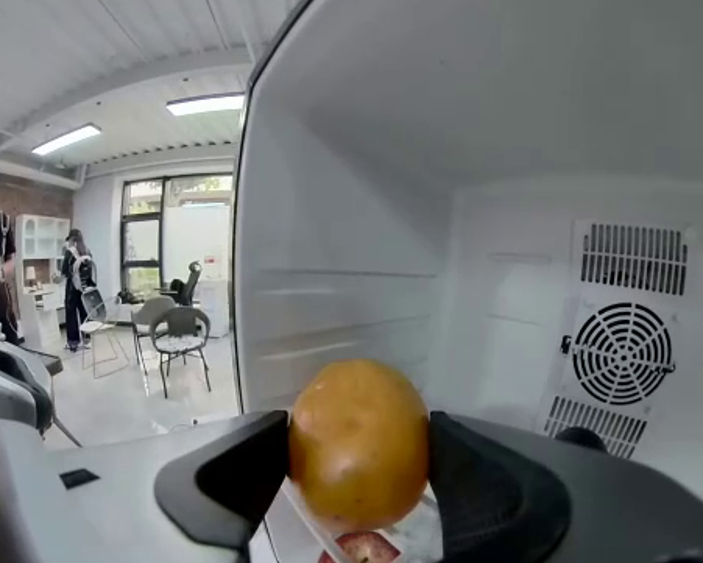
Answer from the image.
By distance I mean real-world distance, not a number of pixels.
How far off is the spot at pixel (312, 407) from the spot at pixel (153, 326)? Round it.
2.37 m

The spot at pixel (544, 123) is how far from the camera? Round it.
0.10 m

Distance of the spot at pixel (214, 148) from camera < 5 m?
Yes

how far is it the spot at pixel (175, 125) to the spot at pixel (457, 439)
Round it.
3.80 m

